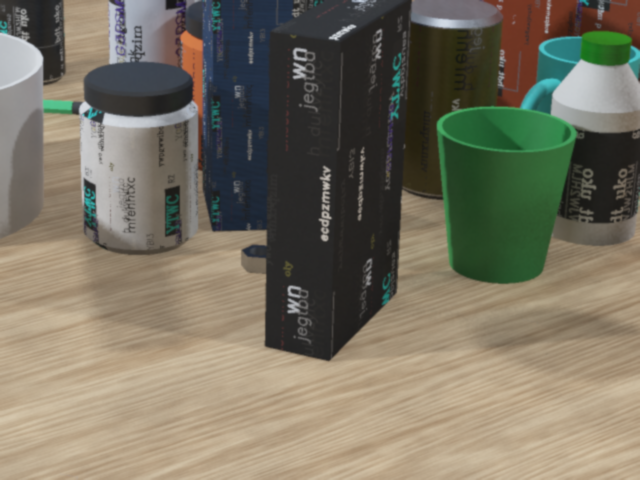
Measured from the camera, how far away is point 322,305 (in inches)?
34.34

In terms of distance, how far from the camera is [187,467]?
779 mm

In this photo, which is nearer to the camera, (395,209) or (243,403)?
(243,403)

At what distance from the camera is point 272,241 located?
0.871 meters

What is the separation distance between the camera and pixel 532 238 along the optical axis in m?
0.972

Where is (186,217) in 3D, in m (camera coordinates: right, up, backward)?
(-0.080, 0.014, -1.008)

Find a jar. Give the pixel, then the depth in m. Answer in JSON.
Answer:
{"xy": [139, 157], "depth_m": 0.976}

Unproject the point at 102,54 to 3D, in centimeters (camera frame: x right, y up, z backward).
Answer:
(-18.0, 15.4, -138.8)

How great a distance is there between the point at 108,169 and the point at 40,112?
8.7cm

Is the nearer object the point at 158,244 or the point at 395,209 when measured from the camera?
the point at 395,209

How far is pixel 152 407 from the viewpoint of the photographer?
0.832 metres

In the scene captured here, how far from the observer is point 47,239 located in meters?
1.024

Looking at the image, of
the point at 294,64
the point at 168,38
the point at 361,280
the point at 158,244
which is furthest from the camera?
the point at 168,38

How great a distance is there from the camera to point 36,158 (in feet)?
3.419

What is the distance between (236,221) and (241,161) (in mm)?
40

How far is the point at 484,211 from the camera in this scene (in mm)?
960

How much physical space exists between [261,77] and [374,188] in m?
0.146

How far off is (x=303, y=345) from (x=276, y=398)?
0.050m

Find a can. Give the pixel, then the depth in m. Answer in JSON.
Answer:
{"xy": [446, 79], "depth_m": 1.068}
